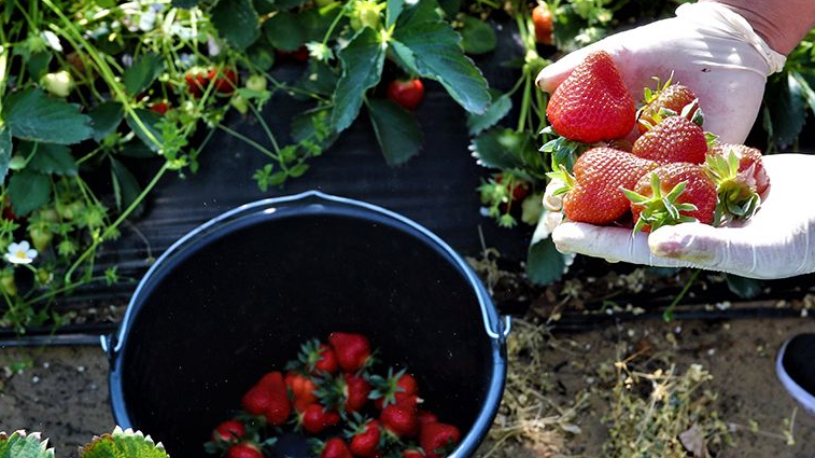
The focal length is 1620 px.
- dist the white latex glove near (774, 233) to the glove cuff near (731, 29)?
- About 18.6 cm.
